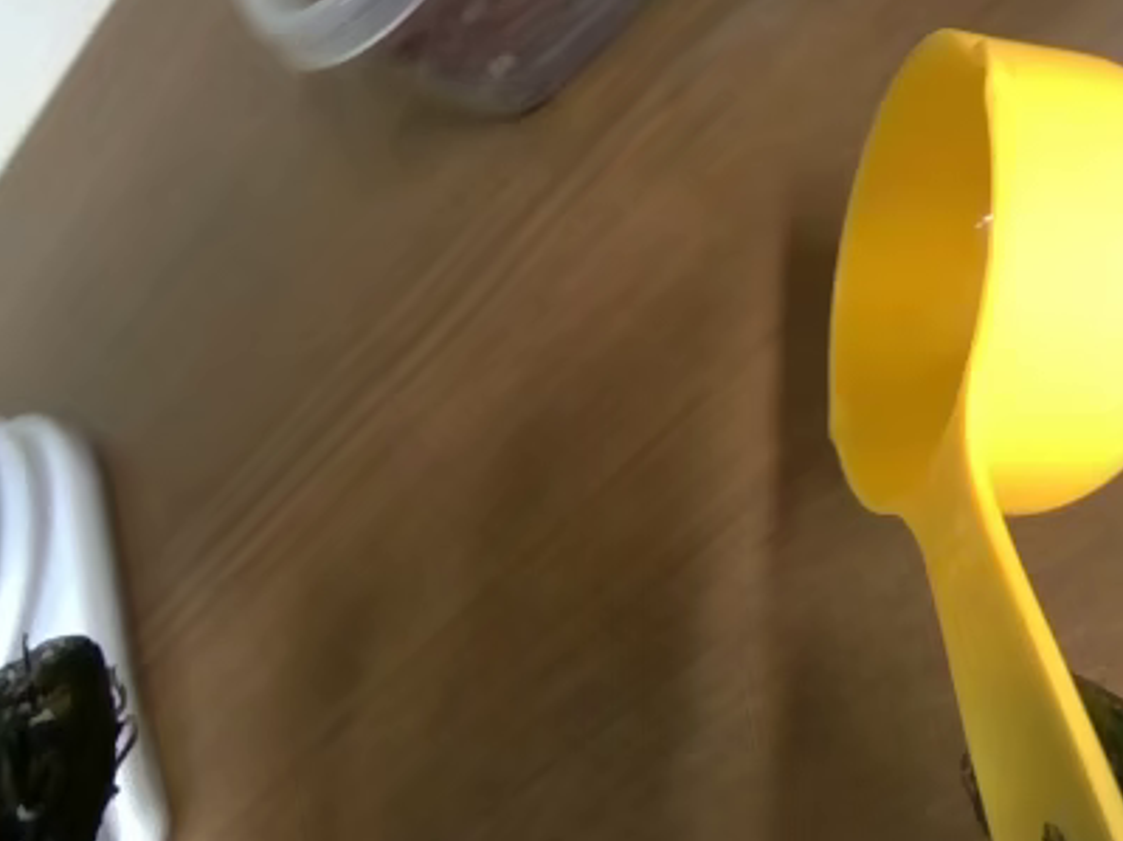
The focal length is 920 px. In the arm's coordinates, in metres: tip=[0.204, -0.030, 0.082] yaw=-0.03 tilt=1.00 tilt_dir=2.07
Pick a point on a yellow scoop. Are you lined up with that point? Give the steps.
Yellow scoop: at (1025, 243)
Where the gripper would land if lowered vertically: (885, 707)
Gap right in the image ~ 0.046 m
Gap up in the image ~ 0.052 m
Image right, in the arm's axes = (cos(yaw), sin(yaw)) = (cos(-0.03), sin(-0.03)) = (1.000, -0.030)
Image up, in the arm's axes = (-sin(yaw), cos(yaw)) = (0.030, 1.000)
Move = gap right * image right + gap up * image up = 0.046 * (1.000, -0.030) + 0.052 * (0.030, 1.000) = (0.048, 0.051) m
New position = tip + move = (0.204, -0.030) + (0.048, 0.051) = (0.252, 0.021) m
Length of the move = sqrt(0.048**2 + 0.051**2) = 0.070 m
Lined up (within 0.02 m)? 0.070 >= 0.02, so no
